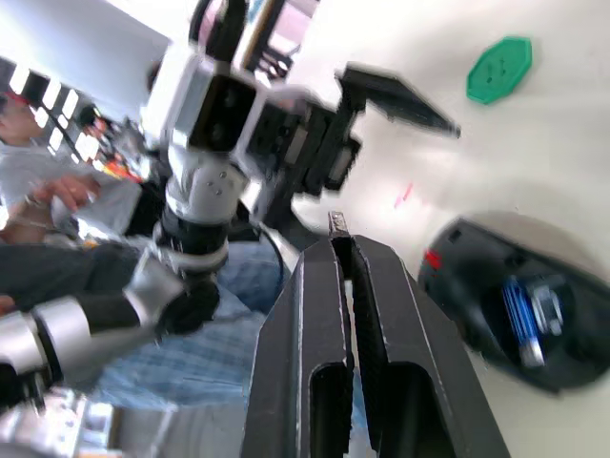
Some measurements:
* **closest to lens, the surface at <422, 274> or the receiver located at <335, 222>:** the receiver located at <335, 222>
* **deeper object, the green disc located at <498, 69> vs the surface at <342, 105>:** the green disc located at <498, 69>
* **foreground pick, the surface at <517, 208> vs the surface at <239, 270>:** the surface at <517, 208>
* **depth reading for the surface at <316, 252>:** 8 cm
